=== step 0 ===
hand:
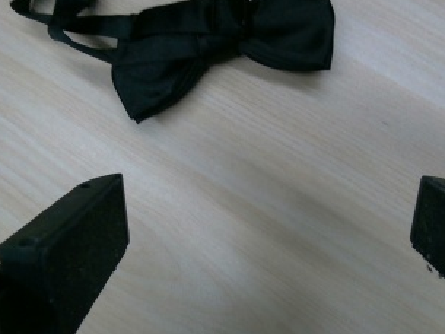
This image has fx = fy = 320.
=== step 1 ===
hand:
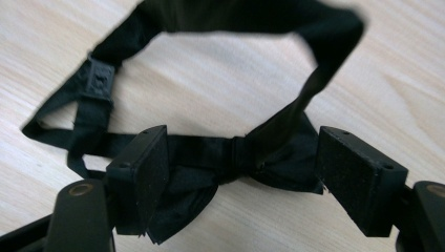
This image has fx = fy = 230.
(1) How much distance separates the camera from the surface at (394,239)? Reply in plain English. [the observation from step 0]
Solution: The camera is separated from the surface at (394,239) by 5.6 in.
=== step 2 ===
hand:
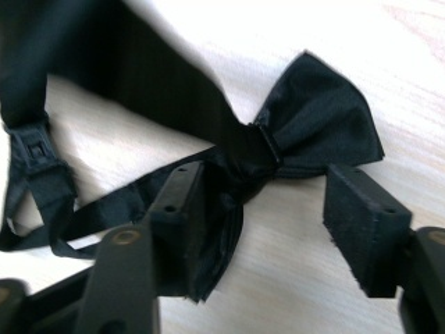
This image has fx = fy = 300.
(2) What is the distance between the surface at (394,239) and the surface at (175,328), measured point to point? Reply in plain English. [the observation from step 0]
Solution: Measured in 3D, the distance from the surface at (394,239) to the surface at (175,328) is 4.5 in.
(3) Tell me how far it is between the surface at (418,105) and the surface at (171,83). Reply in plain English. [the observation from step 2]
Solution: The surface at (418,105) and the surface at (171,83) sit about 3.8 in from each other.
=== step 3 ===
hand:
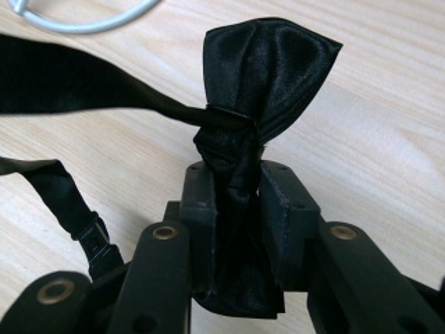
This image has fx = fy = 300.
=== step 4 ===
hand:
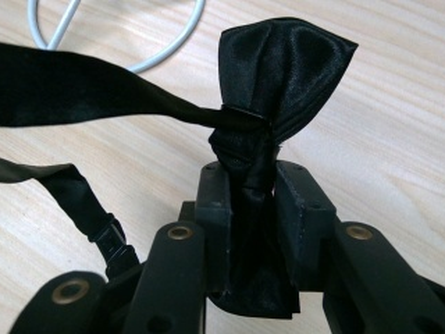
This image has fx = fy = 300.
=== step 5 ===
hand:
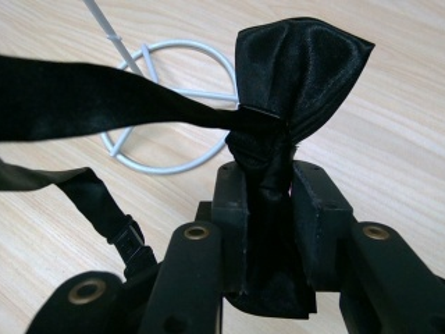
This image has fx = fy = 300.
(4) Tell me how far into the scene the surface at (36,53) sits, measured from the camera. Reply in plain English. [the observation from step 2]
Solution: From where the picture was taken, the surface at (36,53) is about 4.5 in away.
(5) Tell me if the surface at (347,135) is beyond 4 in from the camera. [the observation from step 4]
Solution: yes
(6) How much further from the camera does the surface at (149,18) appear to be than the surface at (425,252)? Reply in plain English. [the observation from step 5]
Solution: The surface at (149,18) sits deeper in the scene than the surface at (425,252), by 4.3 in.
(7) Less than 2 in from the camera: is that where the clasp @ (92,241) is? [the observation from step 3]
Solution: no
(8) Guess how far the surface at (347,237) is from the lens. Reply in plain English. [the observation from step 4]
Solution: The distance from the camera to the surface at (347,237) comes out to 2.7 in.
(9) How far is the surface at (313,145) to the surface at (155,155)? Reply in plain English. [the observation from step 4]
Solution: The 3D distance between the surface at (313,145) and the surface at (155,155) comes to 4.1 in.
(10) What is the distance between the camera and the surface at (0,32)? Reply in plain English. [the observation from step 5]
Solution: The estimated depth of the surface at (0,32) from the camera is 13.8 in.
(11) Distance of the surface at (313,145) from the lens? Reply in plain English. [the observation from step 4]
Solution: Looking through the camera, the surface at (313,145) is about 7.5 in away.
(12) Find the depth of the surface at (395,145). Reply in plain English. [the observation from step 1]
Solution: Judging by eye, the surface at (395,145) is 5.5 in from the camera.
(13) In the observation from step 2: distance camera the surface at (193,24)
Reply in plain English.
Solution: The camera sees the surface at (193,24) at a depth of 5.0 in.
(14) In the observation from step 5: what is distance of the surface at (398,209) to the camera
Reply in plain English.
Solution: From the lens, the surface at (398,209) is about 9.0 in away.
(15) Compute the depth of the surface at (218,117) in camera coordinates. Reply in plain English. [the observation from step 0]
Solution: The depth of the surface at (218,117) is 6.0 in.
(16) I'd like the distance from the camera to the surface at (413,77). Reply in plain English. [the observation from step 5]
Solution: The z-distance from the camera to the surface at (413,77) is 10.1 in.
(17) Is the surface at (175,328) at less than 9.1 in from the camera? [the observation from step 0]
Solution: yes
